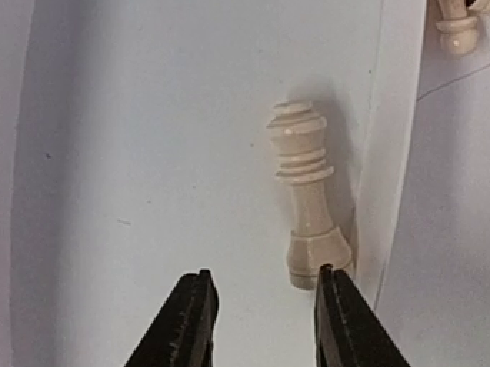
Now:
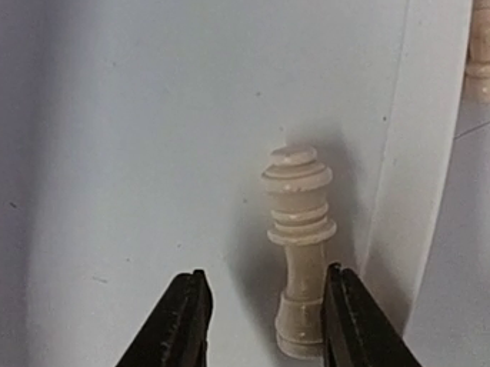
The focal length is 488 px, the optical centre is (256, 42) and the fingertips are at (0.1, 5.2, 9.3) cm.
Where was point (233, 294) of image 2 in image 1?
[244, 233]
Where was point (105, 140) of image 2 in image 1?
[131, 96]
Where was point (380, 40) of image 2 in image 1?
[365, 5]
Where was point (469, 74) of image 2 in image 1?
[441, 31]
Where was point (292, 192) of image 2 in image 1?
[292, 135]
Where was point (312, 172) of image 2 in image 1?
[308, 118]
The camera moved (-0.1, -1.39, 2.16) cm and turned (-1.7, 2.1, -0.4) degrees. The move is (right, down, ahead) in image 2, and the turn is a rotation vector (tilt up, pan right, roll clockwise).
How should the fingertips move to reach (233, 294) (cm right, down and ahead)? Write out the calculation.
Match in image 1: (244, 233)
Lens distortion: too large to triangulate
Estimated depth ≈ 10.8 cm
Right of the camera ≈ -0.6 cm
Down from the camera ≈ 6.1 cm
From the fingertips = (right, down, depth) − fingertips = (-0.6, 6.1, 10.8) − (0.1, 5.2, 9.3) = (-0.7, 0.9, 1.5) cm
Would closing now pinch that exact spot? maybe
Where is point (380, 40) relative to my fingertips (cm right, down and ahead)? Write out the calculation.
Match in image 1: (365, 5)
Lens distortion: small
With the camera's turn undone = (365, 5) rotated by (1.7, -2.1, 0.4) degrees = (347, -9)
Shift in y = -9 − 40 = -49 px
Pixels from centre = -9 − 42 = -51 px
Depth = (focal length × move down − pixels from centre × move ahead) / shift = (488 × (-1.39) − (-51) × 2.16) / (-49) = (-678.32 − (-110.16)) / (-49) = -568.16 / (-49) = 11.6 cm
Right of the camera = (x − centre x) × depth / focal length = (380 − 256) × 11.6 / 488 = 2.9 cm
Down from the camera = (y − centre y) × depth / focal length = (40 − 42) × 11.6 / 488 = 0.0 cm
From the fingertips = (right, down, depth) − fingertips = (2.9, 0.0, 11.6) − (0.1, 5.2, 9.3) = (2.8, -5.2, 2.3) cm
Would closing now pinch that exact spot? no
